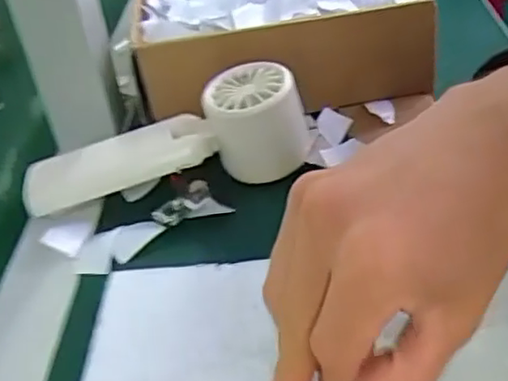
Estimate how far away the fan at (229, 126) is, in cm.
38.4
